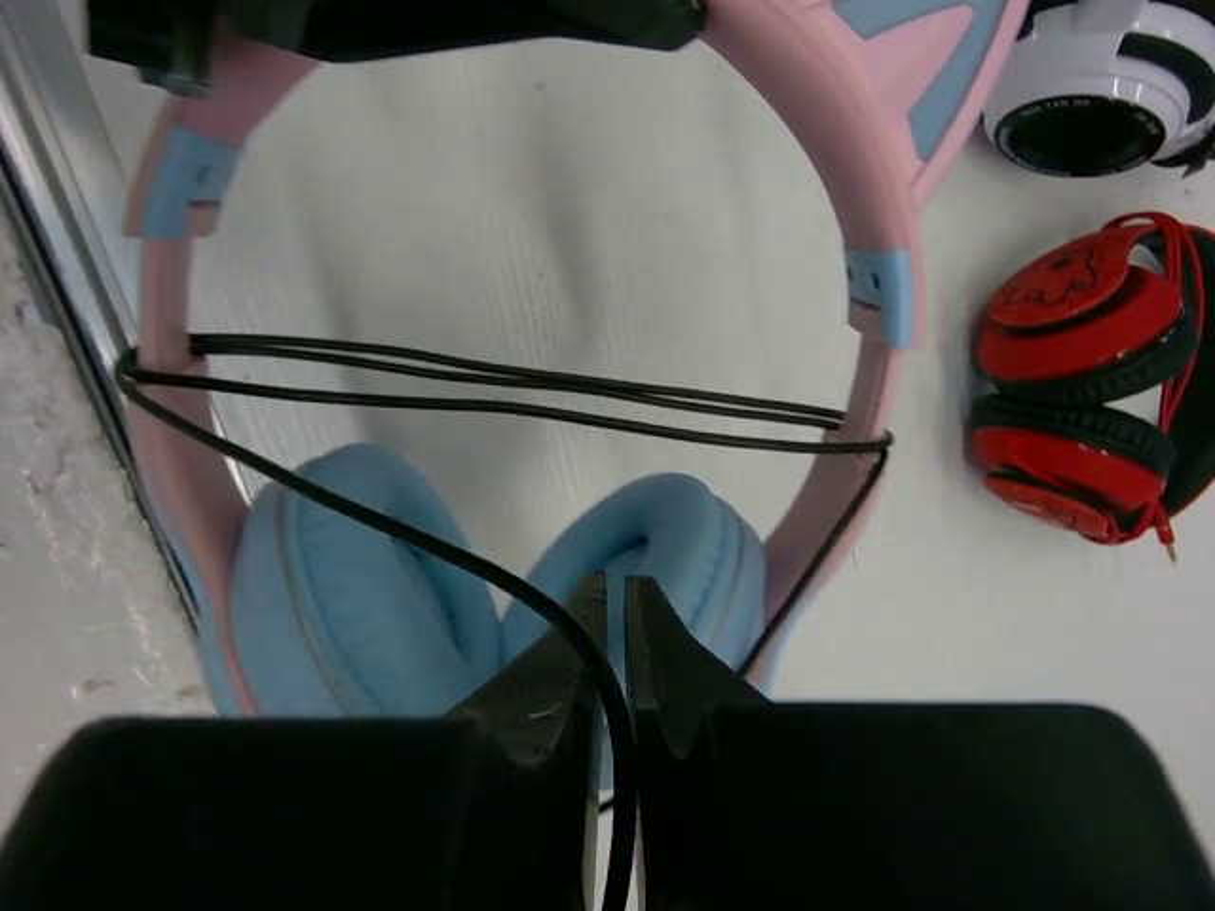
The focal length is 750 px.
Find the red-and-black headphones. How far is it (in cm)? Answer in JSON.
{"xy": [1086, 331], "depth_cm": 32.1}
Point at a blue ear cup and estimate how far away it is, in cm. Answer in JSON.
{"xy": [352, 625], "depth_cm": 15.7}
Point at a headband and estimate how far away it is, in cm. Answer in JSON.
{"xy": [879, 84], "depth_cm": 14.9}
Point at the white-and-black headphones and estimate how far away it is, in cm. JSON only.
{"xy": [1107, 84], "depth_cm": 28.7}
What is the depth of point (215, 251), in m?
0.28
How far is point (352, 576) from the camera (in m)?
0.16
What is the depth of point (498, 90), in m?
0.30
